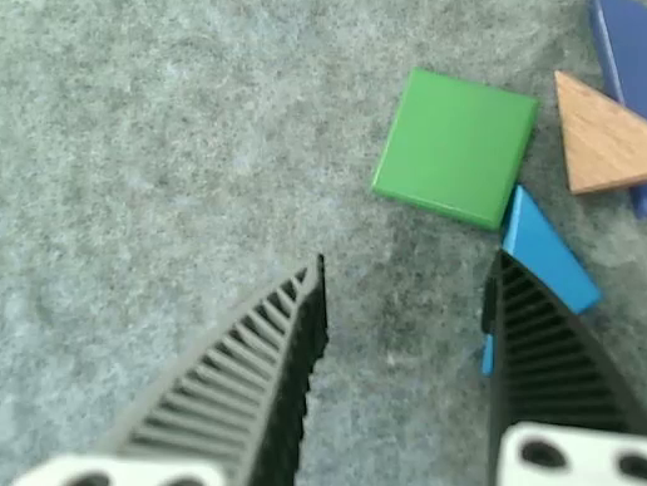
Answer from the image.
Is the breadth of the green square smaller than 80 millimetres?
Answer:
yep
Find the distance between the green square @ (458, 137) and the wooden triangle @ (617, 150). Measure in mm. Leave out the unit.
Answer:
35
